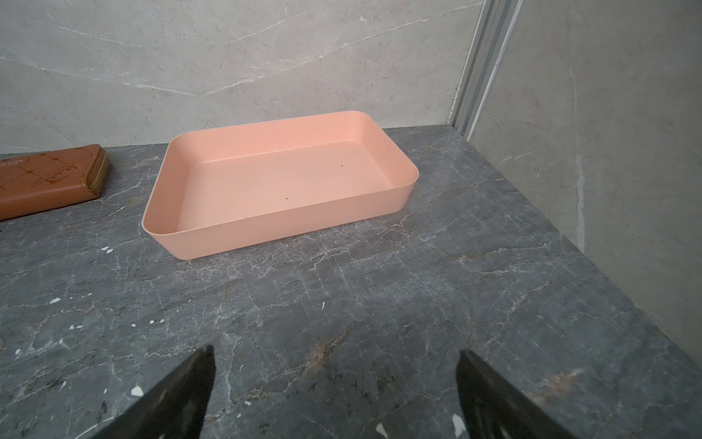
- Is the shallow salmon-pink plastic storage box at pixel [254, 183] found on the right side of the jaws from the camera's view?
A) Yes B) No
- B
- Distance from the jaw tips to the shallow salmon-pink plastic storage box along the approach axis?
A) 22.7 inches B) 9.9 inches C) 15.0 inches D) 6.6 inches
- B
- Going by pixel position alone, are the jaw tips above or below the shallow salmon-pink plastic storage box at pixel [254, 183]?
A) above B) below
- B
